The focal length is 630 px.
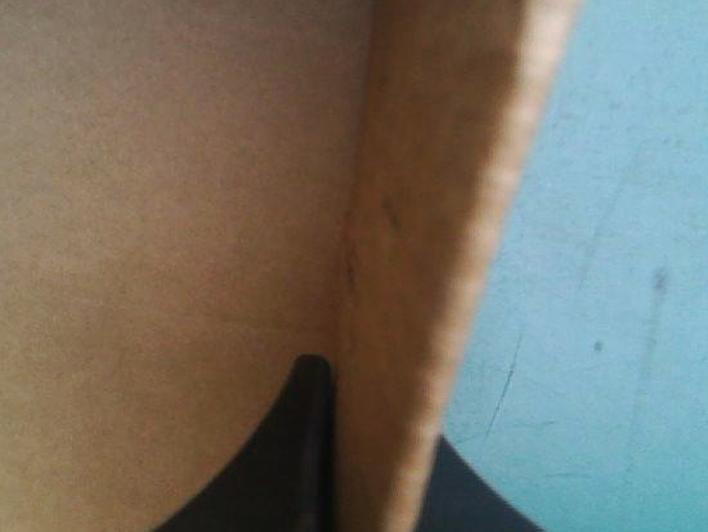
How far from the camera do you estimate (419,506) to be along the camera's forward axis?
0.074 meters

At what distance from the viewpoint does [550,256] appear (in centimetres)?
25.7

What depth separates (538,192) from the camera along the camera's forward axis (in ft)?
0.851

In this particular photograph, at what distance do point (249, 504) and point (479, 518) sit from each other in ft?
0.085

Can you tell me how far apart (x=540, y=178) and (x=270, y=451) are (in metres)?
0.202

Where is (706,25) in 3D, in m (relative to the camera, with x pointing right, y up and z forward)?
(0.135, 0.093, 0.247)

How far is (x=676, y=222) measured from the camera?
10.24 inches

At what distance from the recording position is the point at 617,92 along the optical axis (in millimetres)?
255

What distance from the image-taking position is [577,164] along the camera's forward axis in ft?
0.851

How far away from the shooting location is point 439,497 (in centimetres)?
7.7

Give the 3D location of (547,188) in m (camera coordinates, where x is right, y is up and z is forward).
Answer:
(0.078, 0.031, 0.259)

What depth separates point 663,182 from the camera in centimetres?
26.1

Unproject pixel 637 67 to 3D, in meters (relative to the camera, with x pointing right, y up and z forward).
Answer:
(0.112, 0.078, 0.252)

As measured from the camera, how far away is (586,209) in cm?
25.9
